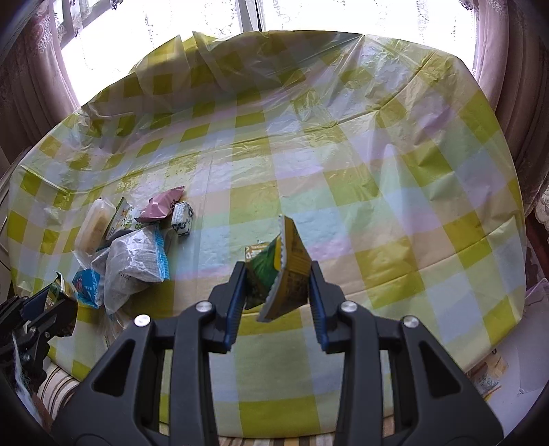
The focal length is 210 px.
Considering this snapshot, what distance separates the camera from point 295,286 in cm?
9.5

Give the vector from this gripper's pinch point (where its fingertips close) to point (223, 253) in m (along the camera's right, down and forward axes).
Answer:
(-0.052, 0.001, 0.065)

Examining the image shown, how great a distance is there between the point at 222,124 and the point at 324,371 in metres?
0.413

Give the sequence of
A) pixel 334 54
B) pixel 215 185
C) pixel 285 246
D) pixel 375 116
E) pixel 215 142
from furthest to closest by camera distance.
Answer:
pixel 334 54 → pixel 215 142 → pixel 375 116 → pixel 215 185 → pixel 285 246

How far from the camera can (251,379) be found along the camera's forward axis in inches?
4.70

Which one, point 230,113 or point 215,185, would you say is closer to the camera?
point 215,185

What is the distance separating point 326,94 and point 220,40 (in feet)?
0.987

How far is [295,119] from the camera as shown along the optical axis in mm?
339

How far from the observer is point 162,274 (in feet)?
0.485

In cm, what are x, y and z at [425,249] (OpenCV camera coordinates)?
(14.2, 3.4, 16.4)

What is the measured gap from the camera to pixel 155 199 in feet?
0.693

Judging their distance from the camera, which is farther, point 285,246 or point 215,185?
point 215,185

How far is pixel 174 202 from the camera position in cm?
23.9

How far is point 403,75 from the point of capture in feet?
0.790

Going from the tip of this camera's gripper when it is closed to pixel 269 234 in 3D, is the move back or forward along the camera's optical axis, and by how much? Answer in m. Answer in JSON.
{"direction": "forward", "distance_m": 0.072}

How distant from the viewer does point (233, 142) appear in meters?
0.322

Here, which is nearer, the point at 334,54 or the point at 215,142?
the point at 215,142

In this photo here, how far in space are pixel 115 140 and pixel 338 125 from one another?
1.719 ft

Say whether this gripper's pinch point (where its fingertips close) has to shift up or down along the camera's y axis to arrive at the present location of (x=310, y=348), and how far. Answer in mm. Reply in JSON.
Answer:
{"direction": "down", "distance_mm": 63}

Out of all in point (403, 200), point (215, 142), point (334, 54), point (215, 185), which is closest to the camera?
point (403, 200)

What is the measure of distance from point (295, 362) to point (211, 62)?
56.2cm

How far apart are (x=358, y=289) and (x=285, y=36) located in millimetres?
525

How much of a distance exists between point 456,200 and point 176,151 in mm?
430

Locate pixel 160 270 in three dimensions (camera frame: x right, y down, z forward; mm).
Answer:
(-97, 47, 152)

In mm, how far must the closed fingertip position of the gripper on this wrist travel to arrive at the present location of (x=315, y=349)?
69

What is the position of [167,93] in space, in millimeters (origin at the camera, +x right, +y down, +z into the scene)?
(-276, -302, 412)

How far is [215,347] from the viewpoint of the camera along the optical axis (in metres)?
0.066
